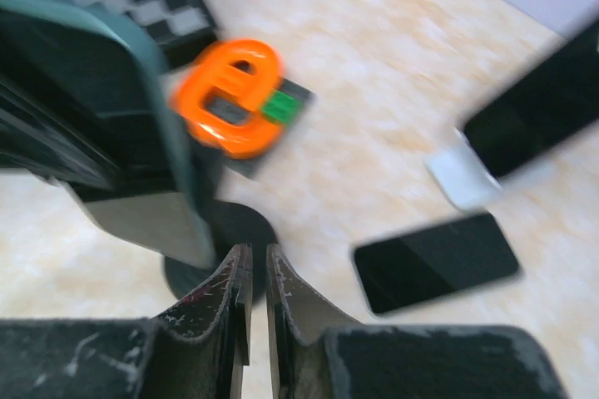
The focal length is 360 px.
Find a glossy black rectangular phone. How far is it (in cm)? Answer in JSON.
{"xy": [452, 257], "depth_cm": 33.6}
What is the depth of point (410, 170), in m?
0.380
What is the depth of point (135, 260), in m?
0.362
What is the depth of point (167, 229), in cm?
17.5
